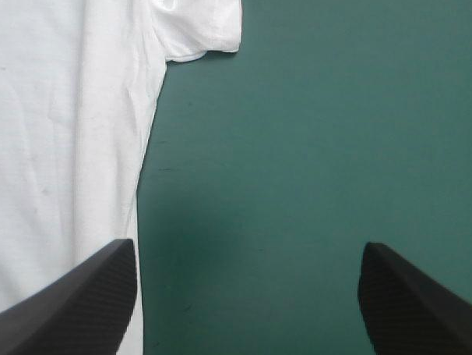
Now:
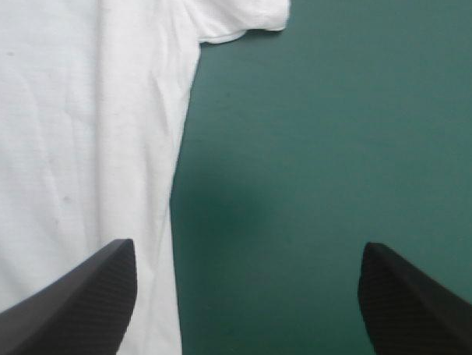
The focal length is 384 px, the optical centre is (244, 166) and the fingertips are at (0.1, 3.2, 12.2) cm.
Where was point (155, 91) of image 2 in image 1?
[127, 99]
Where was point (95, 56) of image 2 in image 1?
[76, 72]
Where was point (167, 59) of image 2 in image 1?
[137, 73]
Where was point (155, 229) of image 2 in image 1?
[122, 215]
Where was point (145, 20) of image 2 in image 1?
[120, 41]
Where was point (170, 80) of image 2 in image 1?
[140, 90]
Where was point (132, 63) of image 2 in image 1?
[108, 76]
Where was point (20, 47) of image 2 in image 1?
[11, 63]
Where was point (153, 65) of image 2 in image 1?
[125, 78]
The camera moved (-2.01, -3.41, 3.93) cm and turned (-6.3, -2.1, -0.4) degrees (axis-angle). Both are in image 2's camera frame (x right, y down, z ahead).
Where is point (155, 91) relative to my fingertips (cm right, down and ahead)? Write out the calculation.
Same point in image 1: (127, 99)
Lens distortion: small
With the camera's turn undone = (127, 99) rotated by (6.3, 2.1, 0.4) degrees = (140, 55)
Disparity in y = 55 - 91 = -36 px
Pixels from centre = 55 - 166 = -111 px
Depth = (focal length * move down - pixels from centre * move ahead) / disparity = (384 * (-3.41) - (-111) * 3.93) / (-36) = (-1309.44 - (-436.23)) / (-36) = -873.21 / (-36) = 24.3 cm
Right of the camera = (x - centre x) * depth / focal length = (155 - 244) * 24.3 / 384 = -5.6 cm
Down from the camera = (y - centre y) * depth / focal length = (91 - 166) * 24.3 / 384 = -4.7 cm
From the fingertips = (right, down, depth) - fingertips = (-5.6, -4.7, 24.3) - (0.1, 3.2, 12.2) = (-5.7, -7.9, 12.1) cm
Between the fingers? no
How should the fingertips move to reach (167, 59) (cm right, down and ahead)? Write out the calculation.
Same point in image 1: (137, 73)
Lens distortion: small
With the camera's turn undone = (137, 73) rotated by (6.3, 2.1, 0.4) degrees = (150, 27)
Disparity in y = 27 - 59 = -32 px
Pixels from centre = 27 - 166 = -139 px
Depth = (focal length * move down - pixels from centre * move ahead) / disparity = (384 * (-3.41) - (-139) * 3.93) / (-32) = (-1309.44 - (-546.27)) / (-32) = -763.17 / (-32) = 23.8 cm
Right of the camera = (x - centre x) * depth / focal length = (167 - 244) * 23.8 / 384 = -4.8 cm
Down from the camera = (y - centre y) * depth / focal length = (59 - 166) * 23.8 / 384 = -6.6 cm
From the fingertips = (right, down, depth) - fingertips = (-4.8, -6.6, 23.8) - (0.1, 3.2, 12.2) = (-4.9, -9.8, 11.6) cm
Between the fingers? no
